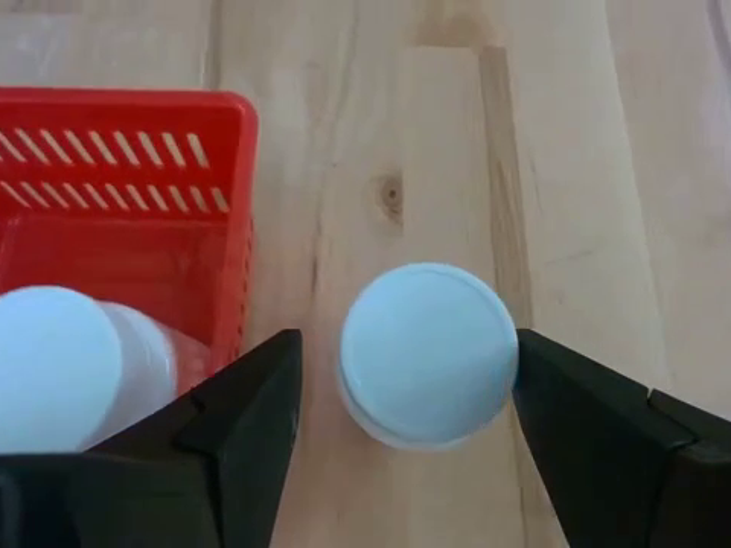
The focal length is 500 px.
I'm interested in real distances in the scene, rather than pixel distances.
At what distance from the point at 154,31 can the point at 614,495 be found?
0.23 metres

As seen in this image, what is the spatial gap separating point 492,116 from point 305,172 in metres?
0.08

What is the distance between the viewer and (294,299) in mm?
173

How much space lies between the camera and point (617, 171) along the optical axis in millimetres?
187

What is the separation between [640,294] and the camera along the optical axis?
173mm

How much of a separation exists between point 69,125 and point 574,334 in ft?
0.56

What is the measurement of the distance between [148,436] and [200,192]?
11.6cm

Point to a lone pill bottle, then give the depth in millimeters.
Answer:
(427,355), 97 millimeters

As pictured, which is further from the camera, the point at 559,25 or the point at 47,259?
the point at 559,25

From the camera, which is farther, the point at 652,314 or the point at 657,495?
the point at 652,314

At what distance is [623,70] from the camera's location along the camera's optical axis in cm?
20.0

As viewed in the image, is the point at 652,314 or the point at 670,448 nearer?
the point at 670,448

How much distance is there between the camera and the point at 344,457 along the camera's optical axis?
158mm

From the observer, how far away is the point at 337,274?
0.576 ft

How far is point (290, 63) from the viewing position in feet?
0.66

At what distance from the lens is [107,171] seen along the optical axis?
0.509 ft

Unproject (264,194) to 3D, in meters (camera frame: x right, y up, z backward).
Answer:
(-0.038, 0.030, -0.184)

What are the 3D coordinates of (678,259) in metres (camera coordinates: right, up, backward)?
(0.113, 0.005, -0.176)
